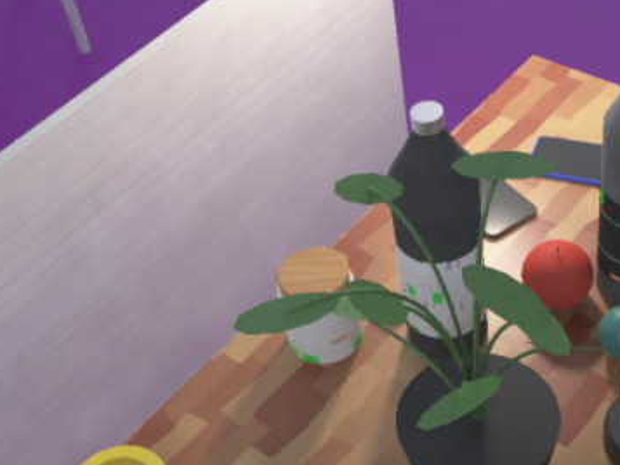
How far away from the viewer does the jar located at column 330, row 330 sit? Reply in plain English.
About 1.19 metres.
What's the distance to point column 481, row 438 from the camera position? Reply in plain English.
That's 0.99 metres.
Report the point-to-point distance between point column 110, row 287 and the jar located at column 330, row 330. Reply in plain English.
Around 0.41 metres, point to point.
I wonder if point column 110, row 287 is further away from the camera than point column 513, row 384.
Yep
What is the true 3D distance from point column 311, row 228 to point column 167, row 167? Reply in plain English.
About 0.37 metres, straight-line.
